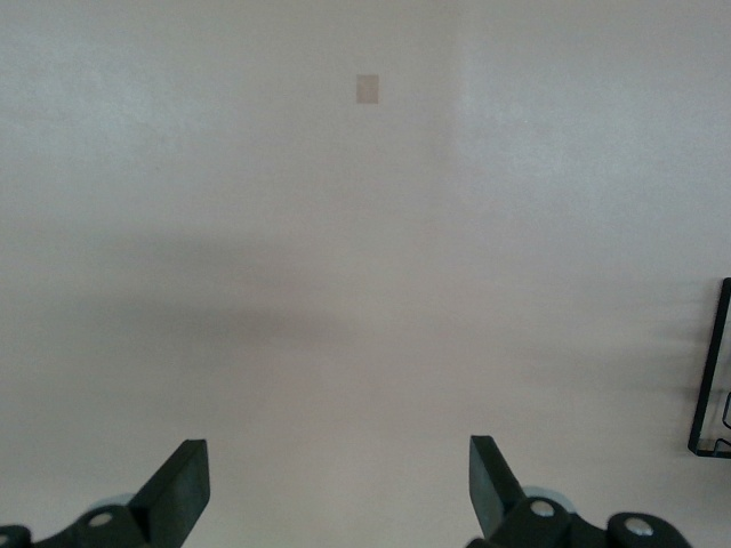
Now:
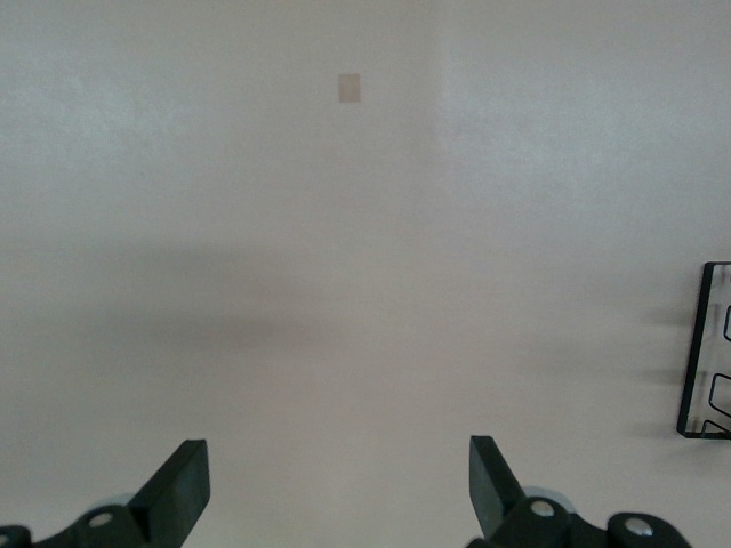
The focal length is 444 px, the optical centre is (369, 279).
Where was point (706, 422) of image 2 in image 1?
[718, 441]
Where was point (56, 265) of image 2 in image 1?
[69, 256]
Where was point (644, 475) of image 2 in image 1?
[652, 491]
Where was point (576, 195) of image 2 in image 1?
[593, 205]
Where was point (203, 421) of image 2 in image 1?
[205, 418]
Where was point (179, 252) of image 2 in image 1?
[191, 248]
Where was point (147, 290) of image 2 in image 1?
[158, 285]
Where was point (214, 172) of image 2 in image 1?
[228, 170]
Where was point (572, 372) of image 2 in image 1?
[583, 384]
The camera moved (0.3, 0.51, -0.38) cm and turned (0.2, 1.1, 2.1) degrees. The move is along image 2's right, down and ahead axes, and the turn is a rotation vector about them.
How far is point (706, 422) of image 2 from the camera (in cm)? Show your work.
In image 1: (718, 441)
Lens distortion: small
With the camera's turn undone = (718, 441) rotated by (-0.2, -1.1, -2.1) degrees = (710, 428)
Parallax in y = 428 − 422 = 6 px, too small to triangulate
Depth ≈ 55.8 cm
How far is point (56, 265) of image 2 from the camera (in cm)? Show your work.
In image 1: (69, 256)
Lens distortion: small
With the camera's turn undone = (69, 256) rotated by (-0.2, -1.1, -2.1) degrees = (56, 269)
Parallax in y = 269 − 265 = 4 px, too small to triangulate
Depth ≈ 51.5 cm
